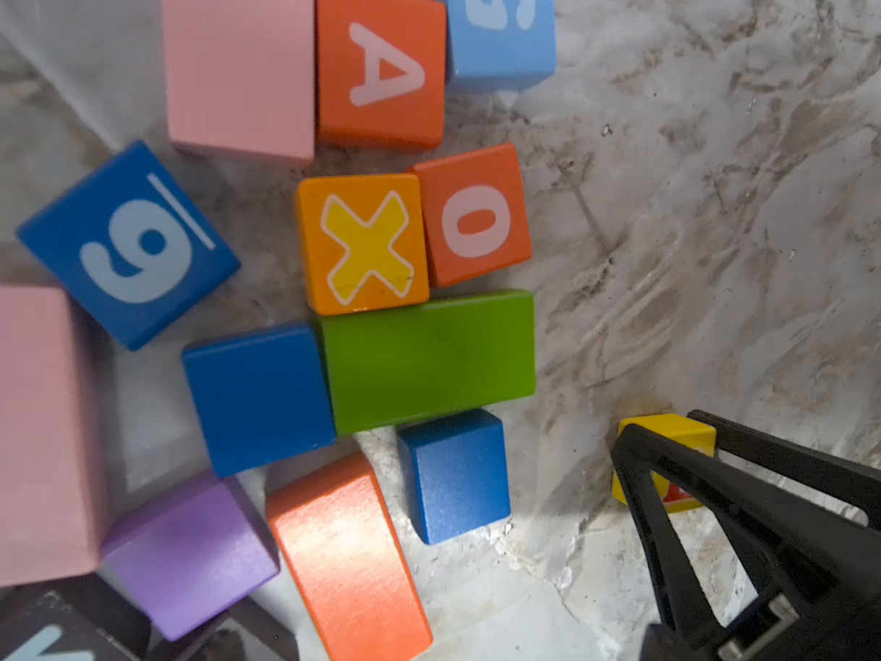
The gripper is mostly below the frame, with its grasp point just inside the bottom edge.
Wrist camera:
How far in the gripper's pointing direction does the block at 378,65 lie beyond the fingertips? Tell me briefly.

Around 2.6 inches to go.

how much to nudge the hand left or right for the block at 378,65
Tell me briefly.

0.6 inches to the left or so.

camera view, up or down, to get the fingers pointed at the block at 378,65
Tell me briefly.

In the picture, up.

